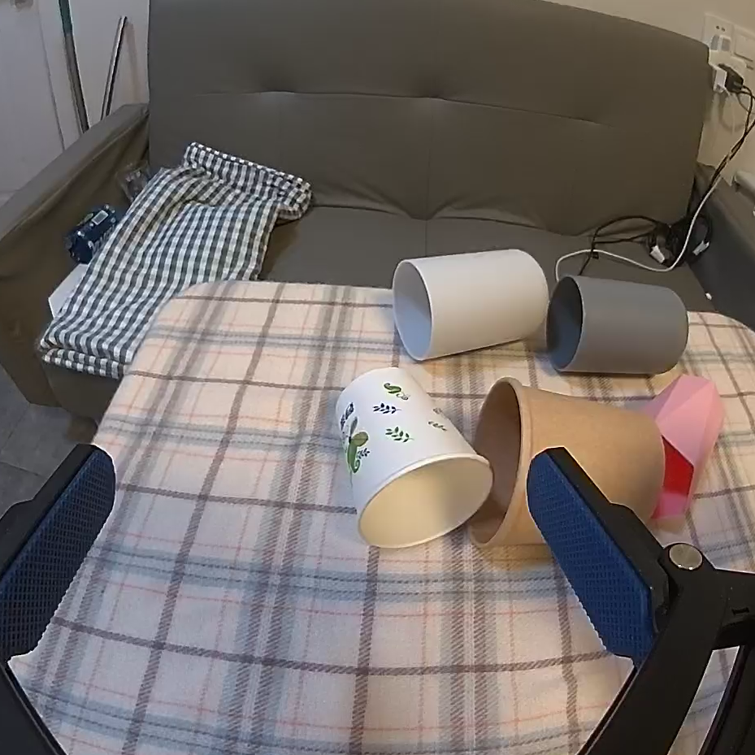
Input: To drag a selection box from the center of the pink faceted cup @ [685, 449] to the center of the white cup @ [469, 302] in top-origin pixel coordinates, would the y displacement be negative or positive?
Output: negative
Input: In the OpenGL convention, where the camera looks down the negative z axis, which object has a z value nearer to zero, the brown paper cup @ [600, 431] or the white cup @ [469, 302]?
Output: the brown paper cup
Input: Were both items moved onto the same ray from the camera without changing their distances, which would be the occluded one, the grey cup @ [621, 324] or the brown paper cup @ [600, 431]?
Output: the grey cup
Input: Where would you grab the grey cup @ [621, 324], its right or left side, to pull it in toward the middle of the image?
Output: left
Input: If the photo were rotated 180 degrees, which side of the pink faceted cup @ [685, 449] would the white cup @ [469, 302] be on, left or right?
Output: right
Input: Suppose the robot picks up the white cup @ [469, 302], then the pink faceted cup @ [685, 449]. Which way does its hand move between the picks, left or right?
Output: right
